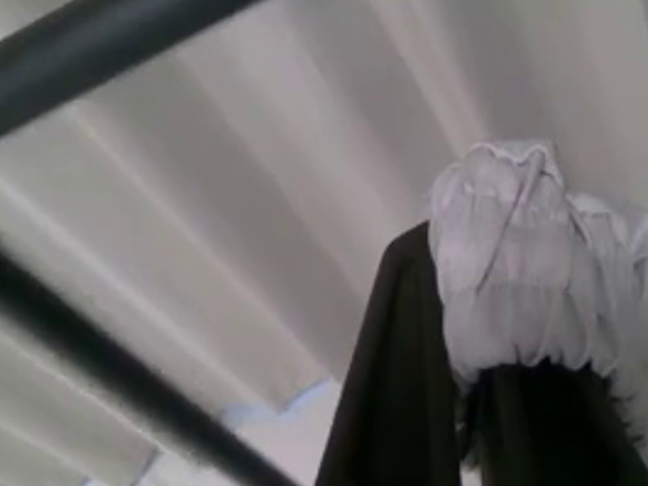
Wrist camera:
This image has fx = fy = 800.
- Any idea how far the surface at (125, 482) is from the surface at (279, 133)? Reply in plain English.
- Straight-line distance, the surface at (125, 482) to the surface at (279, 133): 86.0 cm.
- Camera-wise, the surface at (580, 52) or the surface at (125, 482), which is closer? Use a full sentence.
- For the surface at (580, 52) versus the surface at (125, 482), closer to the camera is the surface at (580, 52).
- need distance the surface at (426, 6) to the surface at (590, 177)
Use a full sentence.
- The direct distance between the surface at (426, 6) and the surface at (590, 177) works out to 43.1 cm.
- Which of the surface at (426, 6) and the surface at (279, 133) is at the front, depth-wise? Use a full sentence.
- Of the surface at (426, 6) and the surface at (279, 133), the lower depth value goes to the surface at (426, 6).
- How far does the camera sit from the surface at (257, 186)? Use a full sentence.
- From the lens, the surface at (257, 186) is about 114.3 cm away.
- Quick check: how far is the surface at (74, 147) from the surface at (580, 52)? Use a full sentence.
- The surface at (580, 52) lies at a distance from the surface at (74, 147) of about 66.8 cm.
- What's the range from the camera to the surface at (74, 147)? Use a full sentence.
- From the lens, the surface at (74, 147) is about 104.5 cm away.
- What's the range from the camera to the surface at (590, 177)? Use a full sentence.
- Along the camera's viewing axis, the surface at (590, 177) is 119.7 cm out.
